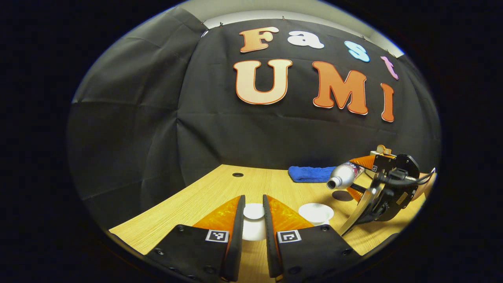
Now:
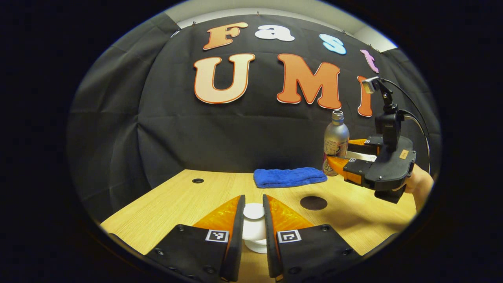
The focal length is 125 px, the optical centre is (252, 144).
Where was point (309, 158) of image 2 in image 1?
[341, 158]
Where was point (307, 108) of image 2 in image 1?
[338, 112]
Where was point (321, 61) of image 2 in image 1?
[349, 69]
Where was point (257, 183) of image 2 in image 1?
[294, 178]
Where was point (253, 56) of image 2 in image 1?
[290, 62]
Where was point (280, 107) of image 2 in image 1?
[315, 110]
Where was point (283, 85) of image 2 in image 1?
[318, 91]
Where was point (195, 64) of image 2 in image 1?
[235, 66]
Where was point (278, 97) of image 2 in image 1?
[314, 101]
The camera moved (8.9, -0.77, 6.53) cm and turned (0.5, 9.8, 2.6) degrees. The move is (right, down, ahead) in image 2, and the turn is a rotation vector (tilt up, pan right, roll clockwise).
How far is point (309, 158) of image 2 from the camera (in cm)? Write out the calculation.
Match in image 1: (341, 158)
Lens distortion: too large to triangulate
Depth ≈ 64.3 cm
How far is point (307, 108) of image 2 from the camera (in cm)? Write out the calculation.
Match in image 1: (338, 112)
Lens distortion: too large to triangulate
Depth ≈ 57.0 cm
